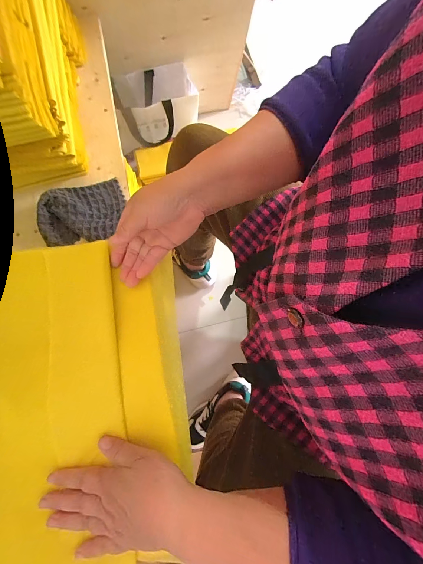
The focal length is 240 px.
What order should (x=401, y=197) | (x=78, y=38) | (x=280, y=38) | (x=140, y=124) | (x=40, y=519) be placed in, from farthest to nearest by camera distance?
(x=280, y=38) → (x=140, y=124) → (x=78, y=38) → (x=40, y=519) → (x=401, y=197)

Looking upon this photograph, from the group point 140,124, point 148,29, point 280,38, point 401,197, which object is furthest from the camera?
point 280,38

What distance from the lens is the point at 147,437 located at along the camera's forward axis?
270 millimetres

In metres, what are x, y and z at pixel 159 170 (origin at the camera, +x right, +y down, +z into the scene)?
(-0.173, -0.373, 0.796)

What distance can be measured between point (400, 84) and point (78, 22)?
0.734 metres

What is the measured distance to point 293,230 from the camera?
0.612 ft

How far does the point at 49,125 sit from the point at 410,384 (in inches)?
16.23

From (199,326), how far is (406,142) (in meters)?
0.720

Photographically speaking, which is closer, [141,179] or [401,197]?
[401,197]

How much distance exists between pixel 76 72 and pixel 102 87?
0.191 feet

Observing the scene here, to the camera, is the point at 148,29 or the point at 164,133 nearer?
the point at 148,29

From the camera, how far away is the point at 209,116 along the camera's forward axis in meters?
0.992

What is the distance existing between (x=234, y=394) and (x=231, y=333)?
0.643ft

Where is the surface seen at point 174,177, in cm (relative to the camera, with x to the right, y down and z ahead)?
(-3.9, -11.0, 25.1)

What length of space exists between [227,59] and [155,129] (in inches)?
12.46

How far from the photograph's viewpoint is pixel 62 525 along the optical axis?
9.84 inches

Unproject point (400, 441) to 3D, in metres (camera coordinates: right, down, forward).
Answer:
(0.108, 0.091, 0.136)

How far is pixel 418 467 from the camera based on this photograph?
5.10 inches

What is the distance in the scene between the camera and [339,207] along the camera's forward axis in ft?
0.488

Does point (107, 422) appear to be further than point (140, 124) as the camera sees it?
No

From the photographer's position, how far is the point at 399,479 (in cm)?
13.6

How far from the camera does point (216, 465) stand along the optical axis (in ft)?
1.199

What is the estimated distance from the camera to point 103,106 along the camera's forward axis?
1.577 feet
